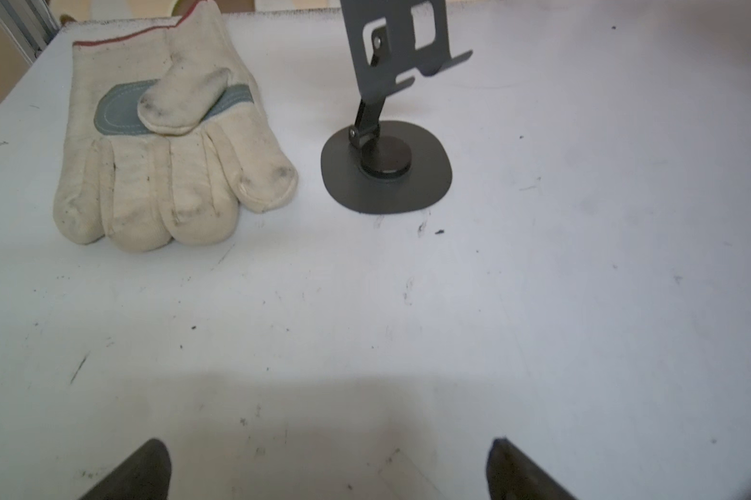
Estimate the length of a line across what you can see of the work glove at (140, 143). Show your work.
True size ≈ 13.2 cm
Endpoints: (61, 170), (262, 104)
Size in the image = √((262 − 61)² + (170 − 104)²) = 212 px
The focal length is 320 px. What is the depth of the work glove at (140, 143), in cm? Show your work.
Distance = focal length × true size ÷ size in the image = 320 × 13.2 ÷ 212 = 19.9 cm
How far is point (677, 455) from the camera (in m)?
0.12
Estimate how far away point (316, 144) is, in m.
0.22
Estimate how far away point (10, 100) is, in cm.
26.1
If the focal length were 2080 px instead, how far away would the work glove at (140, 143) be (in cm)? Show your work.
Distance = focal length × true size ÷ size in the image = 2080 × 13.2 ÷ 212 = 129.5 cm
